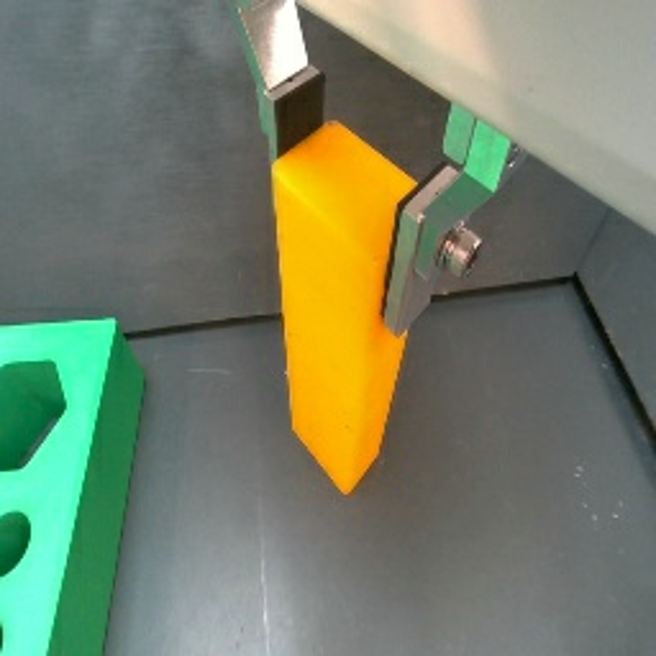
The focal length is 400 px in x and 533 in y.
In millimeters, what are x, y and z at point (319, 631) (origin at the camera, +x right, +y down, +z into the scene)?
(-1, 118, 208)

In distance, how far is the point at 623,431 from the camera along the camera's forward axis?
259 mm

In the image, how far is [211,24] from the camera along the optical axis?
25.4 centimetres

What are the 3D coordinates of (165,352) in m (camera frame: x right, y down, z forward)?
(-0.110, 0.011, 0.284)

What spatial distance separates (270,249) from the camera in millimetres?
282

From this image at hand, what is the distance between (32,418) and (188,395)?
9.4cm

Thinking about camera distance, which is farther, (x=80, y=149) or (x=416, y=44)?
(x=80, y=149)

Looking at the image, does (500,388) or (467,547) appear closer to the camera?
(467,547)

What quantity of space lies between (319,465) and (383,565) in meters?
0.057

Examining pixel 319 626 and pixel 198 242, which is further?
pixel 198 242

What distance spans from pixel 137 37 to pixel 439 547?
29.7cm

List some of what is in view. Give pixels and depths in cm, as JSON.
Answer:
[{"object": "upright block", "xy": [342, 308], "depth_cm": 14.1}, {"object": "board", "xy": [57, 475], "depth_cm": 19.2}]

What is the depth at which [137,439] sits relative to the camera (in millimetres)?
255

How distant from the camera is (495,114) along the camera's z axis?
68 mm

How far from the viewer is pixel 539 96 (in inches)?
2.43

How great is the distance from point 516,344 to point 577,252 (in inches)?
3.09

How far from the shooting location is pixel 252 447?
0.831 feet

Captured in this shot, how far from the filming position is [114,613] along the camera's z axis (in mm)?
211
